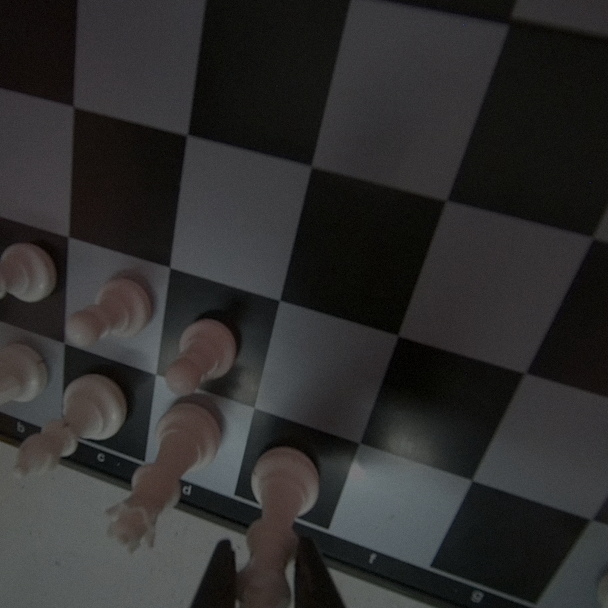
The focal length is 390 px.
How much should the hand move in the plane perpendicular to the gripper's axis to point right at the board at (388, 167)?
Right 3.1 cm / up 7.9 cm
